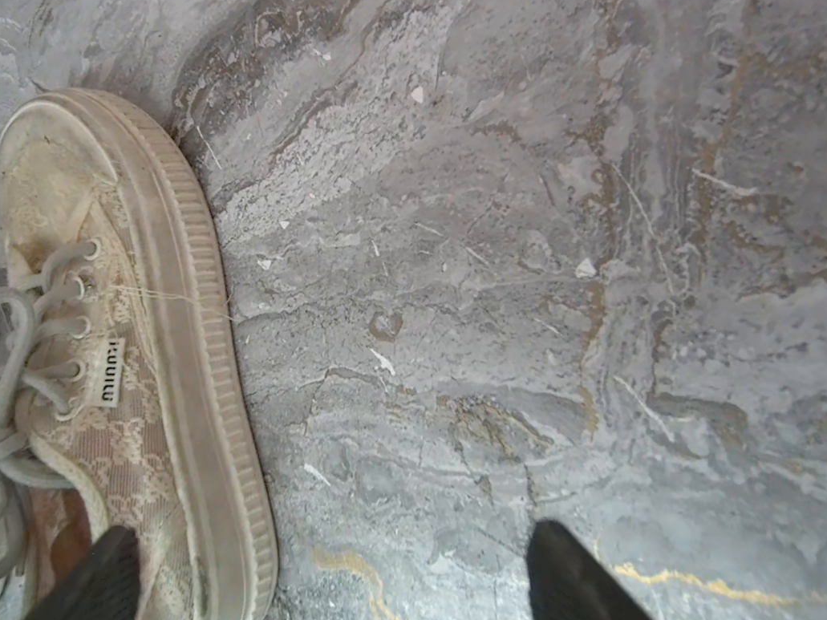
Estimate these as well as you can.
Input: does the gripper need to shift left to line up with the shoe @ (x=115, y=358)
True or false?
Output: true
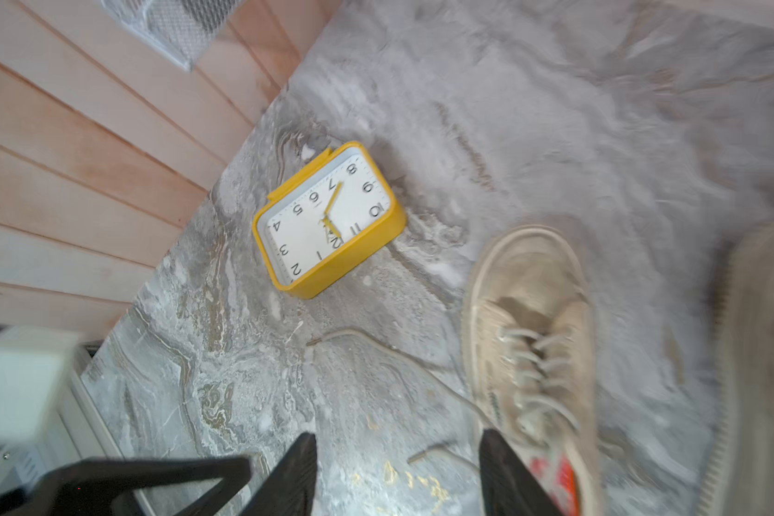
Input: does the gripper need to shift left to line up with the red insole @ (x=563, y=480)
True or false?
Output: false
